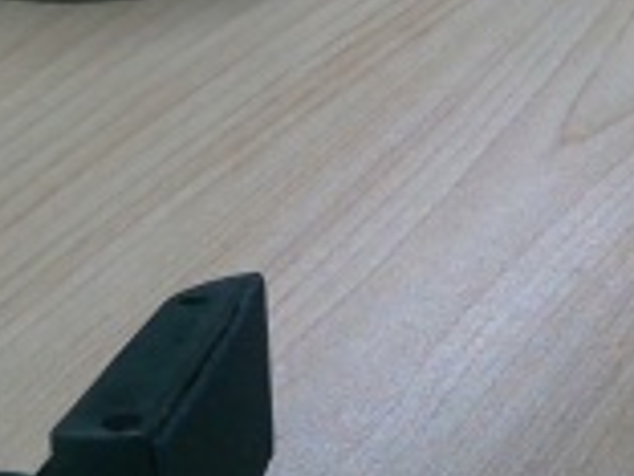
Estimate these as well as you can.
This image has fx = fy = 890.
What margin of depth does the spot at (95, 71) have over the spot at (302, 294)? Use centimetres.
4.9
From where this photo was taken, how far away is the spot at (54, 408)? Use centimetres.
15.5
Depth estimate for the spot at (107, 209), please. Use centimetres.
18.3
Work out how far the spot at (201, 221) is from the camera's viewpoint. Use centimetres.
17.7
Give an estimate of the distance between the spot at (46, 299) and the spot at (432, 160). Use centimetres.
7.9
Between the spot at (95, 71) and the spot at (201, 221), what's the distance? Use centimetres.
5.6
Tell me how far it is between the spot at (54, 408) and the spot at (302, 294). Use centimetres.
4.6
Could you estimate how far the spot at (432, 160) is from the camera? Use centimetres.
18.0
